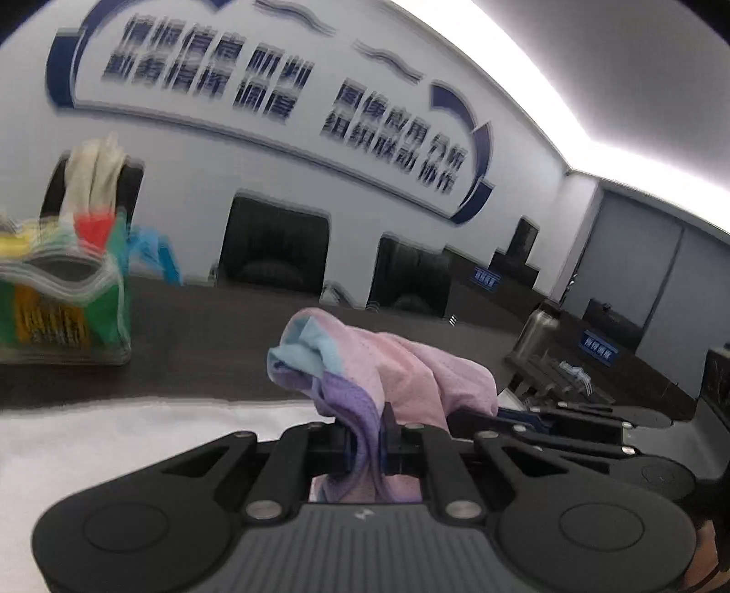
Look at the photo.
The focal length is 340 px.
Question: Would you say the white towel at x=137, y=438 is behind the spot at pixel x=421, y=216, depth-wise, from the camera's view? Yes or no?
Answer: no

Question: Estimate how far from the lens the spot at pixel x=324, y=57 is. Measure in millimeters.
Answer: 1877 mm

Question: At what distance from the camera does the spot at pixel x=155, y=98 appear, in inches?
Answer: 58.6 in

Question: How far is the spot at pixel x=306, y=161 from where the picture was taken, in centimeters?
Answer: 224.7 cm

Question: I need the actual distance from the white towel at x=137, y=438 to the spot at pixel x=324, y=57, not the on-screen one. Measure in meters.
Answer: 2.621 m

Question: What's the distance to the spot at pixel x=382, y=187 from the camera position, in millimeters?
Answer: 2646 mm

